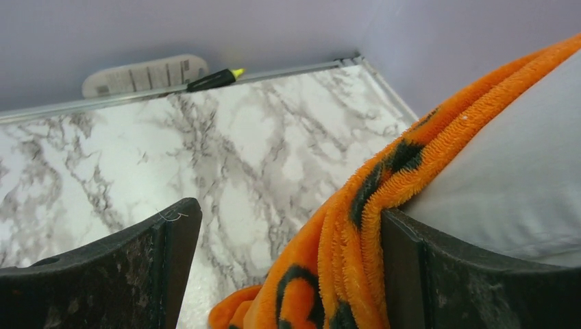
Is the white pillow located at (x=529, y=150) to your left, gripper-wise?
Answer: no
